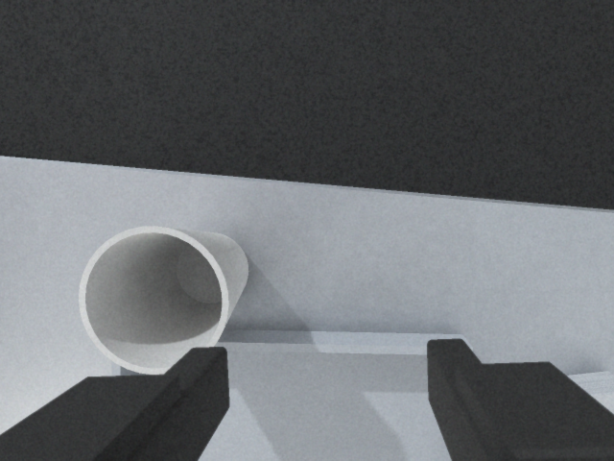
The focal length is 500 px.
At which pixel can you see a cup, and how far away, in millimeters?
[160,294], 303 millimeters

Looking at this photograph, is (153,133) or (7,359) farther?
(153,133)

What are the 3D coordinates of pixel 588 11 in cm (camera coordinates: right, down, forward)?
(66.9, -52.2, 114.8)

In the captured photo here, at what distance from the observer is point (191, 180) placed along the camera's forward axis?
12.87 inches

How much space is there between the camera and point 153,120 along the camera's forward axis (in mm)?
1260

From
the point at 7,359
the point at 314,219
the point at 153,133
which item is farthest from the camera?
the point at 153,133

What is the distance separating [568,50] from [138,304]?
1228 mm

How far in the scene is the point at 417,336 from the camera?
31.4 centimetres

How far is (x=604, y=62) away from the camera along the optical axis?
1.15 m

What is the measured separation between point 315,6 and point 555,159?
69.0 cm

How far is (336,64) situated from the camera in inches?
47.67

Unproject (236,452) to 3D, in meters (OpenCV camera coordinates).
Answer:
(-0.046, 0.146, 0.335)

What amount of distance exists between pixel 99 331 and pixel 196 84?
3.585ft

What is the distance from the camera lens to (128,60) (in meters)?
1.25

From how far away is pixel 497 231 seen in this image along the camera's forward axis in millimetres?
312

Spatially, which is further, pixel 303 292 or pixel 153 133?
pixel 153 133

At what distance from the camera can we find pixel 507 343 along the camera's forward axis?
316 millimetres

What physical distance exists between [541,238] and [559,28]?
1.08 metres
